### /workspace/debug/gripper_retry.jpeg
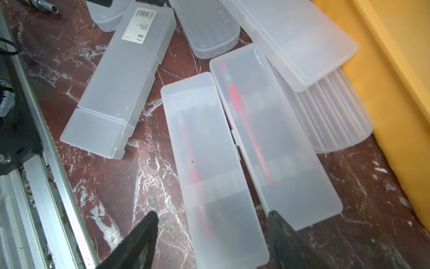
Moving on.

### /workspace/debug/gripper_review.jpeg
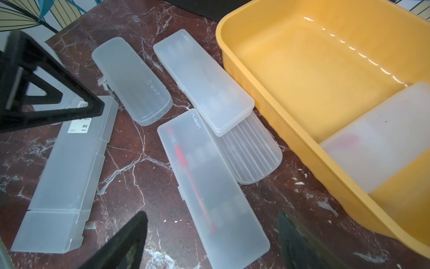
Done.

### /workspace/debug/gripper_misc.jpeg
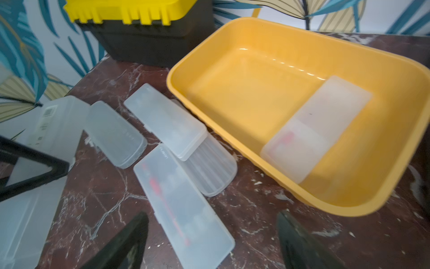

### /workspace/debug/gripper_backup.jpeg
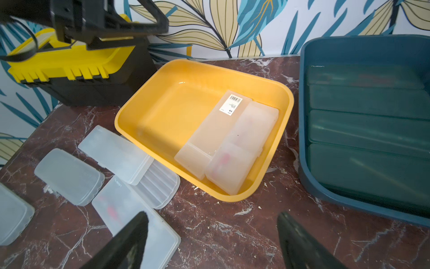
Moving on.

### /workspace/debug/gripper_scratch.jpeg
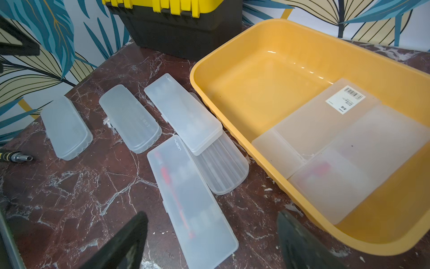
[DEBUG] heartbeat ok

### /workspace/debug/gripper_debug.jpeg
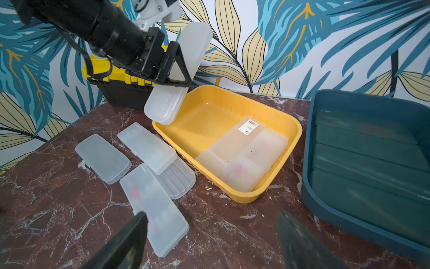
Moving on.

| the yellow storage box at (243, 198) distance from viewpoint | 26.6 cm. |
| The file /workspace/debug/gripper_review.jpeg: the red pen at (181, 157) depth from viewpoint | 21.2 cm. |
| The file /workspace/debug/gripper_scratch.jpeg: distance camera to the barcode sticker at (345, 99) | 25.3 cm. |
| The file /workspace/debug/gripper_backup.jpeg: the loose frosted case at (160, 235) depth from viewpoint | 25.9 cm. |
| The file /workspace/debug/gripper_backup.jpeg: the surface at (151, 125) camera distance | 41.4 cm. |
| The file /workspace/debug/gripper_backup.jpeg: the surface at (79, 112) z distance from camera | 51.9 cm. |
